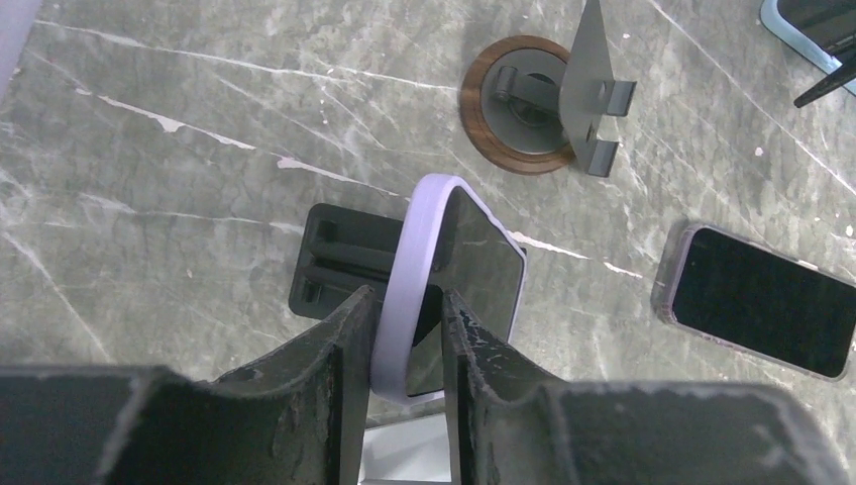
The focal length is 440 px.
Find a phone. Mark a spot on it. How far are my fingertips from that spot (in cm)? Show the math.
Where the fingertips would meet: at (408, 296), depth ≈ 14.9 cm
Phone: at (750, 297), depth ≈ 30.2 cm
Ahead = object depth - fingertip depth = 30.2 - 14.9 = 15.3 cm
Right of the fingertips ≈ 23.3 cm
Down from the fingertips ≈ 1.9 cm
Distance = √(ahead² + right² + down²) = √(15.3² + 23.3² + 1.9²) = 27.9 cm
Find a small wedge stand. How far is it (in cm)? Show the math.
Pixel: (539, 90)
Edge pixels: (474, 143), (615, 80)
Apparent size = √((615 - 474)² + (143 - 80)²) = 154 px
Real size ≈ 10.2 cm
Distance = focal length · real size / apparent size = 440 · 10.2 / 154 = 29.1 cm
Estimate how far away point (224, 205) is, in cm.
26.7
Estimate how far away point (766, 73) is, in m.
0.323
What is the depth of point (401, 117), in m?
0.284
